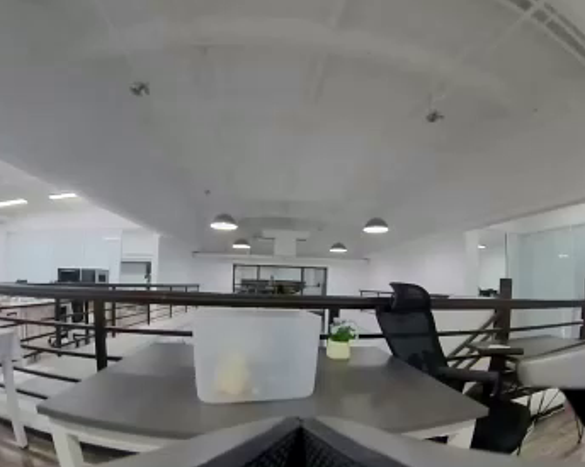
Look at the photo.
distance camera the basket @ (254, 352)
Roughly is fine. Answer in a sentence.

The basket @ (254, 352) lies at roughly 0.6 m from the camera.

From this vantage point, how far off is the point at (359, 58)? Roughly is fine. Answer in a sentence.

The point at (359, 58) is at a depth of 2.6 m.

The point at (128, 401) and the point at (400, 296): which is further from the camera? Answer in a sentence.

Out of the point at (128, 401) and the point at (400, 296), the one further from the camera is the point at (400, 296).

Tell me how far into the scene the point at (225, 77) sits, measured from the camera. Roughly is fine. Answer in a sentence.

The point at (225, 77) lies at roughly 2.8 m from the camera.

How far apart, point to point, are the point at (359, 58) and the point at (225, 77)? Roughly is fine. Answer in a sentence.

distance from the point at (359, 58) to the point at (225, 77) is roughly 1.5 m

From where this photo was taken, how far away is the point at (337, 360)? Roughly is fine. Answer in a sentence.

The estimated depth of the point at (337, 360) from the camera is 1.0 m.

